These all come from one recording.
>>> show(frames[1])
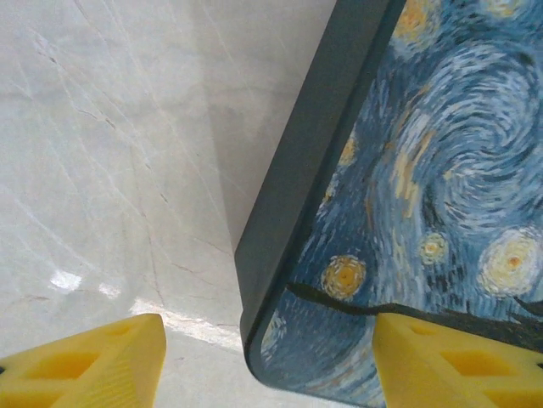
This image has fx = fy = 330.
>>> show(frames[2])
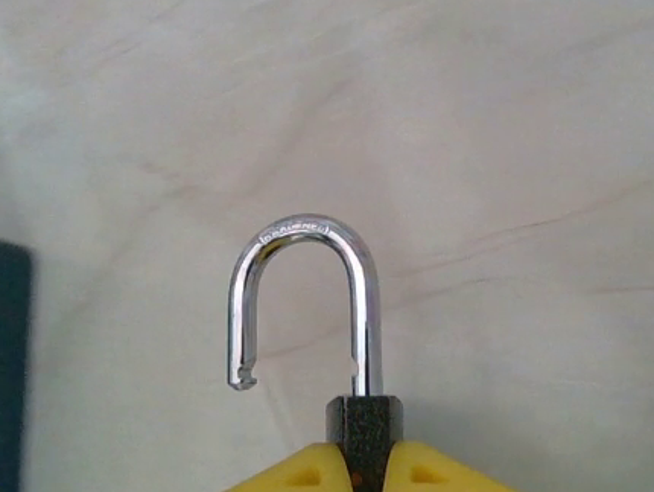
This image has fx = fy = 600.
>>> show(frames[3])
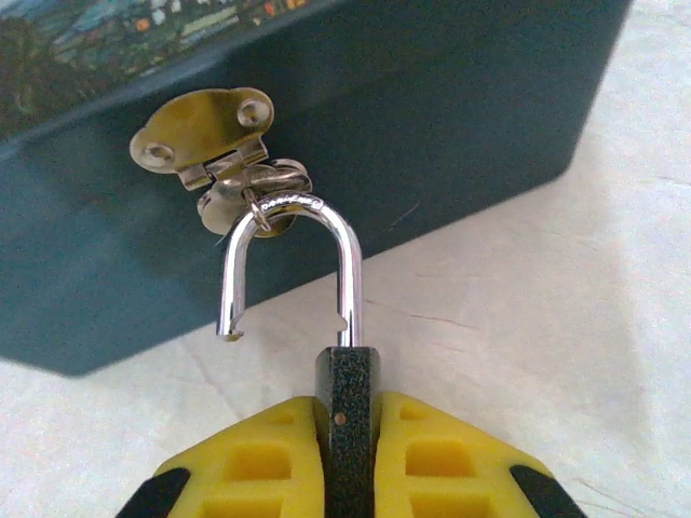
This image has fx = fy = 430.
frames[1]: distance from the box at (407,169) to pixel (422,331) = 0.040 meters
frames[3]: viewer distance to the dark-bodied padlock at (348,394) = 0.072 meters
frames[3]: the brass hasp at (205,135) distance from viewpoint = 0.063 meters
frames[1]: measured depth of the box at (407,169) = 0.087 meters
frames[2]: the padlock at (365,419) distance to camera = 0.090 meters
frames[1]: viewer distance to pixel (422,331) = 0.078 meters
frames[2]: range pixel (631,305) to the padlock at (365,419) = 0.055 meters
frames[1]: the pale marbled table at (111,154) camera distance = 0.147 meters
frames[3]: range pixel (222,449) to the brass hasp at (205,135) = 0.050 meters
